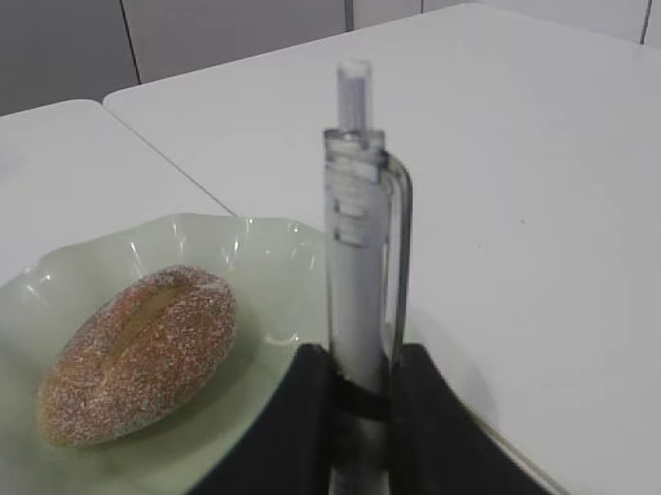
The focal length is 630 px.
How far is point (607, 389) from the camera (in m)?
0.335
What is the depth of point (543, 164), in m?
0.542
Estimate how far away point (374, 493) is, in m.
0.118
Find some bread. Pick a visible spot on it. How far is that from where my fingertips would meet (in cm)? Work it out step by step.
Where the fingertips would meet: at (357, 362), depth: about 12.1 cm
Bread: at (146, 352), depth: about 28.8 cm
Forward = object depth - fingertip depth = 28.8 - 12.1 = 16.7 cm
Right of the fingertips: about -9.7 cm
Down from the fingertips: about 3.0 cm
Straight-line distance = sqrt(forward^2 + right^2 + down^2) = sqrt(16.7^2 + (-9.7)^2 + 3.0^2) = 19.5 cm
